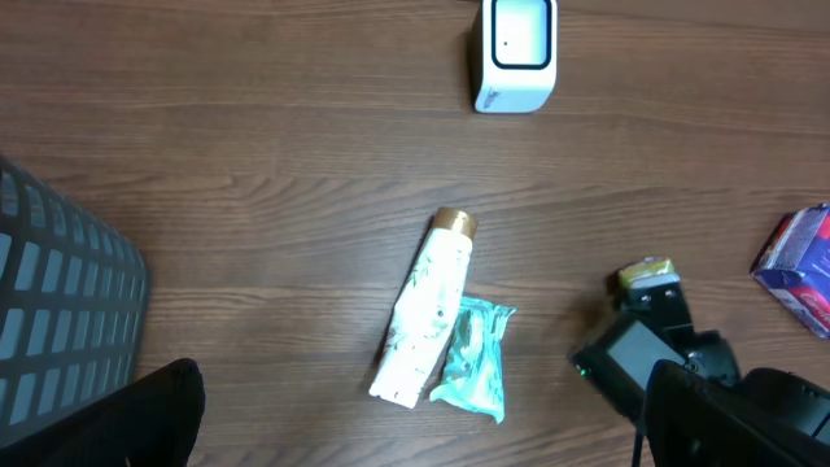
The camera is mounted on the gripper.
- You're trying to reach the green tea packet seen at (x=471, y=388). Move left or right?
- Right.
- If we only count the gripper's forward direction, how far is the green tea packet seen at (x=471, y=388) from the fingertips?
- Approx. 24.3 cm.
